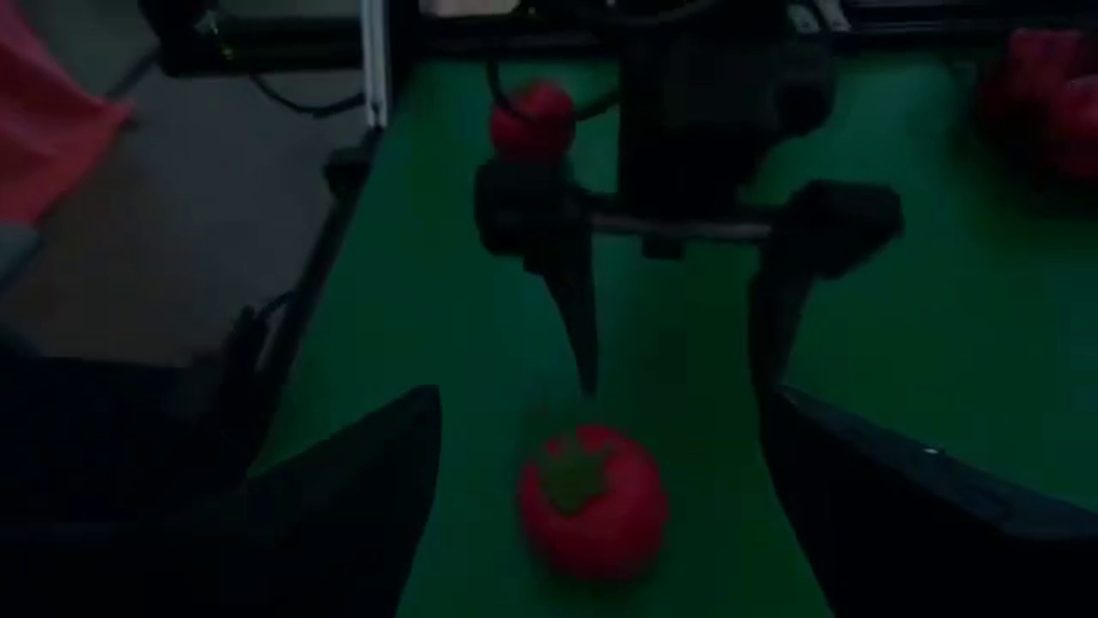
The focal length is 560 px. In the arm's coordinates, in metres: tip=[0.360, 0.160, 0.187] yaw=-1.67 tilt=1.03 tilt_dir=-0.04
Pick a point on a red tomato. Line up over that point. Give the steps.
Red tomato: at (592, 498)
Going straight down, the gripper lands at: (612, 607)
Offset right in the image ~ -0.006 m
Offset up in the image ~ 0.033 m
Image right, in the arm's axes = (cos(yaw), sin(yaw)) = (cos(-1.67), sin(-1.67)) = (-0.099, -0.995)
Image up, in the arm's axes = (-sin(yaw), cos(yaw)) = (0.995, -0.099)
Move = offset right * image right + offset up * image up = -0.006 * (-0.099, -0.995) + 0.033 * (0.995, -0.099) = (0.033, 0.003) m
New position = tip + move = (0.360, 0.160) + (0.033, 0.003) = (0.393, 0.163) m
Length of the move = sqrt(0.033**2 + 0.003**2) = 0.033 m
Already lined up (within 0.02 m)? 0.033 >= 0.02, so no
